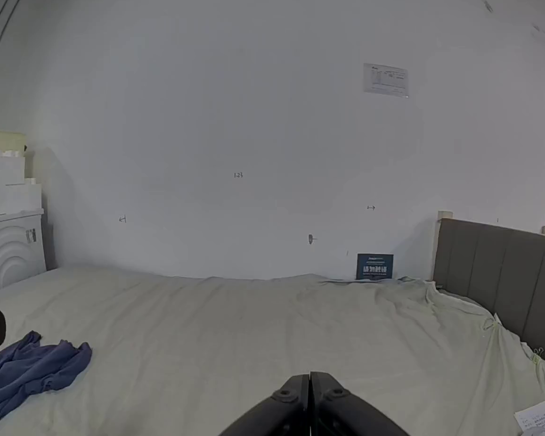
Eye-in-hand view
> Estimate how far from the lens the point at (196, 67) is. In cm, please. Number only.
122.8
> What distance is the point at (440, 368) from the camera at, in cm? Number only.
41.7
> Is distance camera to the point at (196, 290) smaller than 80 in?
Yes
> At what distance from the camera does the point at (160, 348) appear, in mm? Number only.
553
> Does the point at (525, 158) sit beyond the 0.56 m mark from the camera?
Yes
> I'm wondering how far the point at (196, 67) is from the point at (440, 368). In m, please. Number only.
1.548
